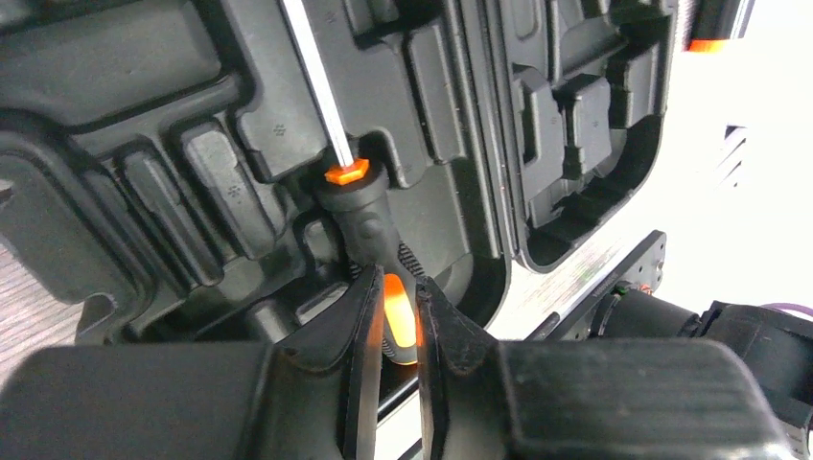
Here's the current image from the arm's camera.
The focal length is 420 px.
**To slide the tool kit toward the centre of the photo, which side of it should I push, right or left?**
Left

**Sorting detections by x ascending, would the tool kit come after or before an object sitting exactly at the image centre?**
Before

